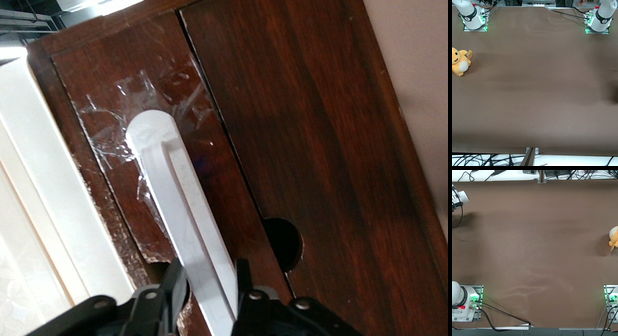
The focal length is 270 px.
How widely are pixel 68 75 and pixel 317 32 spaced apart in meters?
0.154

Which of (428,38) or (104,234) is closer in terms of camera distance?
(428,38)

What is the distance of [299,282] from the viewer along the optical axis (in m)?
0.183

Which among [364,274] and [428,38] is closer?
[428,38]

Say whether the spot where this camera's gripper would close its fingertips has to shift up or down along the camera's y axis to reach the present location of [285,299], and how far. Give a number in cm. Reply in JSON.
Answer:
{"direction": "down", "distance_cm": 3.4}

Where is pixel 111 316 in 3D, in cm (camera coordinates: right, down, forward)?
(-4.4, 5.6, 10.5)

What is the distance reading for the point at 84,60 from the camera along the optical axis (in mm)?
162

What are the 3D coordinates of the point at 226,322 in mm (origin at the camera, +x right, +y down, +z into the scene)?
(0, 84, 151)

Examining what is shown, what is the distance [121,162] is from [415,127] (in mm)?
188

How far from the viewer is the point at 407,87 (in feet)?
0.549

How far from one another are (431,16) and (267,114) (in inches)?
3.70

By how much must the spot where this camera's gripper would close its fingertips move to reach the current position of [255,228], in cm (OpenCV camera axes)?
(3.1, -1.6, 1.3)

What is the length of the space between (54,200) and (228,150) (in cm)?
11.3

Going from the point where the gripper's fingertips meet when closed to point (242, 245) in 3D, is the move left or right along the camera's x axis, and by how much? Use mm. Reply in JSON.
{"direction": "right", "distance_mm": 23}

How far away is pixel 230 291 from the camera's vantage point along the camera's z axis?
158 mm

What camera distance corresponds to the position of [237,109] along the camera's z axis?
16.9 cm

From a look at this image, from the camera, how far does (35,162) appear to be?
0.166 meters

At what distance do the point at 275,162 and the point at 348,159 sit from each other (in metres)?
0.048

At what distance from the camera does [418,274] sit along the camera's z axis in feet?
0.620

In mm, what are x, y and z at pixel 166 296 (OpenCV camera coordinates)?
(-26, 54, 117)

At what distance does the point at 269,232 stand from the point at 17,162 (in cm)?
16.3

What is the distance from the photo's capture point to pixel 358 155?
17.7 centimetres

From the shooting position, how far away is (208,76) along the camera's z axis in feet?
0.547

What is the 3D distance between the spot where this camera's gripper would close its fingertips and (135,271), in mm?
50
